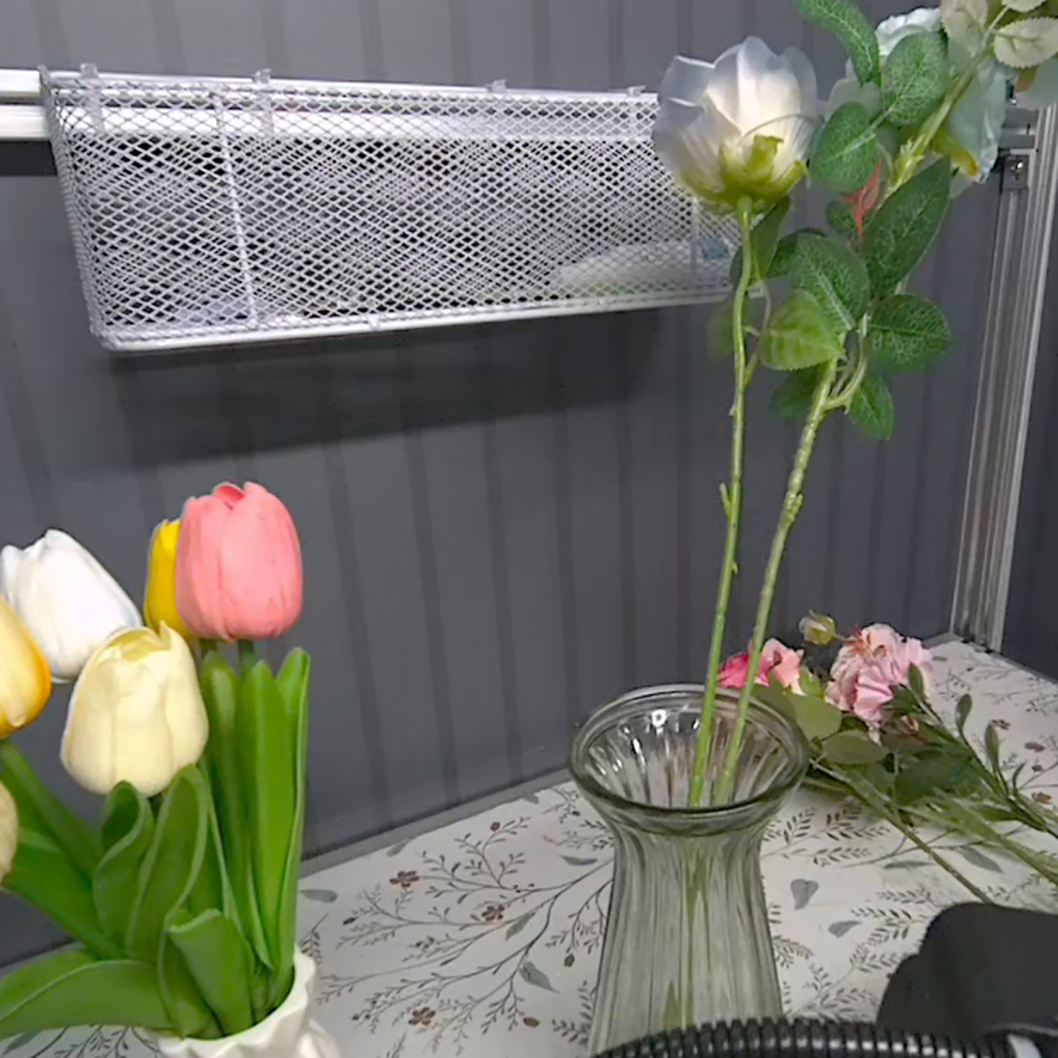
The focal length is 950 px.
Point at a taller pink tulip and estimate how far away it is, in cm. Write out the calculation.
Pixel: (236, 537)
Edges: (238, 485), (238, 639)
Apparent size = 639 - 485 = 154 px
Actual size ~ 4.1 cm
Distance = focal length * actual size / apparent size = 950 * 4.1 / 154 = 25.3 cm
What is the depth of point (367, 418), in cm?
62.3
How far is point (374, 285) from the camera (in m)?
0.499
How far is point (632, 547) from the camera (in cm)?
77.0
